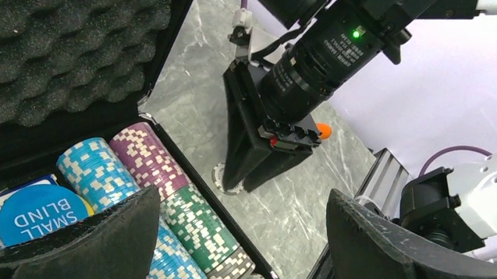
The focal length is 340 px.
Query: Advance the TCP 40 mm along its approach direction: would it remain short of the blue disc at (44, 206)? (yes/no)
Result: No
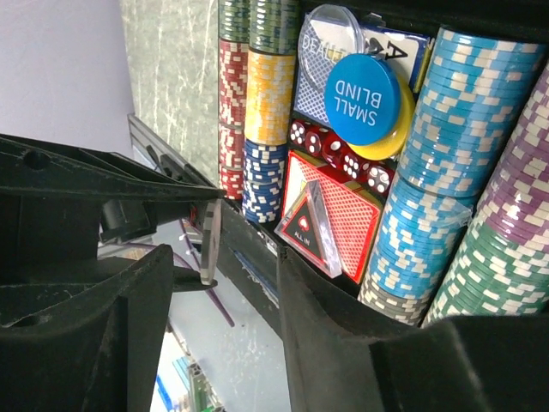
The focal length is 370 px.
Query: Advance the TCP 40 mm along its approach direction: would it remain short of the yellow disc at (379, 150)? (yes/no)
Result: Yes
